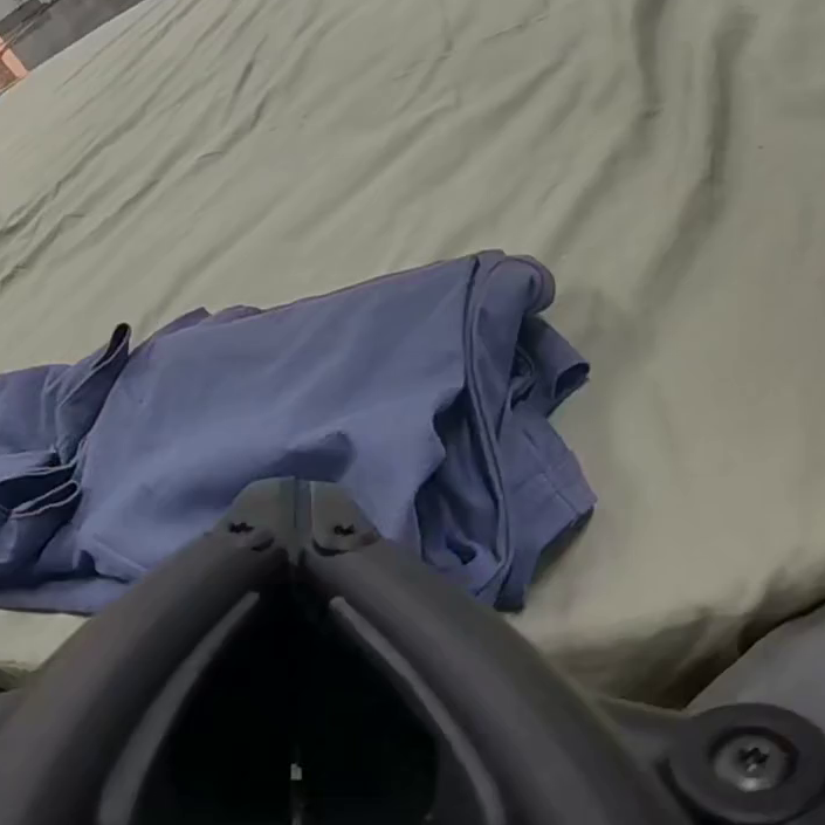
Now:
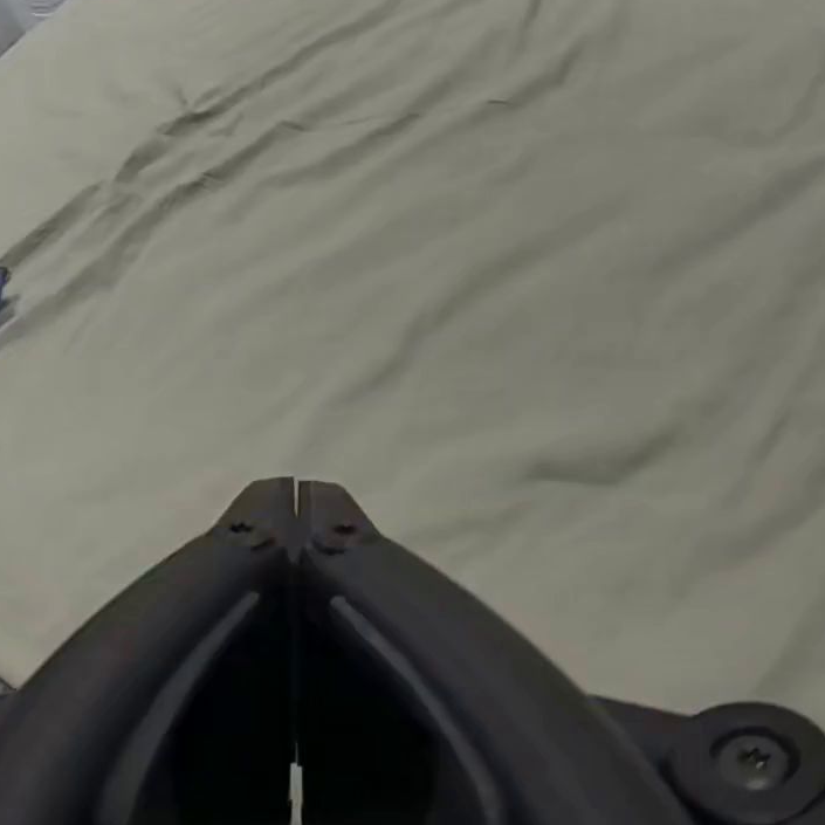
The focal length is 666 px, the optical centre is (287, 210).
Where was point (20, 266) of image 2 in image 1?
out of view
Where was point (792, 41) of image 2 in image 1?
[427, 36]
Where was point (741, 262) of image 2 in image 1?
[358, 207]
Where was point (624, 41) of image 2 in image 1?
[302, 80]
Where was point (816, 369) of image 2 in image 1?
[407, 259]
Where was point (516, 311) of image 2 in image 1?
[206, 290]
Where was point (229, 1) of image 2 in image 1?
[36, 133]
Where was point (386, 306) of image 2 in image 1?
[126, 315]
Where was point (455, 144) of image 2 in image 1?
[178, 193]
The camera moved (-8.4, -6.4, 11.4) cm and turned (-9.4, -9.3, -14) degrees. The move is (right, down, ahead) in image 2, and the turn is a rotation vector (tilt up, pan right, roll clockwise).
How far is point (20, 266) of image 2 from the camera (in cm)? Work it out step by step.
In image 1: out of view, so can't triangulate
Depth ~ 48.8 cm
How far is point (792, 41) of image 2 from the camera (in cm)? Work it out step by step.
In image 1: (427, 36)
Lens distortion: too large to triangulate
Depth ~ 31.0 cm
